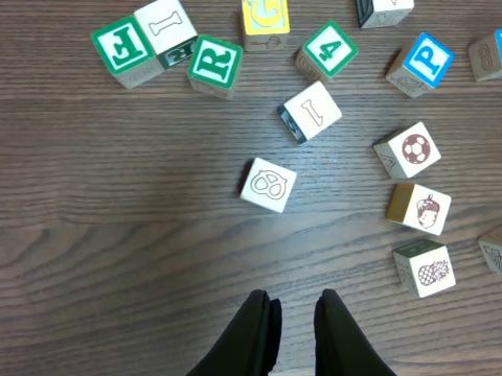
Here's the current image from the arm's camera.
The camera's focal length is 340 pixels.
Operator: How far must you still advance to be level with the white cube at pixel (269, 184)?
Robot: 133 mm
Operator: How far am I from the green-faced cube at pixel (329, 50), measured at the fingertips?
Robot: 187 mm
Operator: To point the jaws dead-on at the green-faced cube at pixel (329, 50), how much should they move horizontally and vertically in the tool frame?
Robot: 31 mm right / 55 mm up
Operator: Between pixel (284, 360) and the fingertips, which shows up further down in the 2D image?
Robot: pixel (284, 360)
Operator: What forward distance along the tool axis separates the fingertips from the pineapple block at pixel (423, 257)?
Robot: 124 mm
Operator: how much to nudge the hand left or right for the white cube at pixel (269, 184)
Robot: 10 mm left
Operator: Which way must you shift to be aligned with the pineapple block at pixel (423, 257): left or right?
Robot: right
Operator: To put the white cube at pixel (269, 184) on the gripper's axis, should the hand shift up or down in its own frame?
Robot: down
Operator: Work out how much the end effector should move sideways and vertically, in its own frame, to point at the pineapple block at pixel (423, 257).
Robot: 99 mm right / 78 mm down
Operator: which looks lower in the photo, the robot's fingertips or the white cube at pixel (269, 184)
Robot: the robot's fingertips
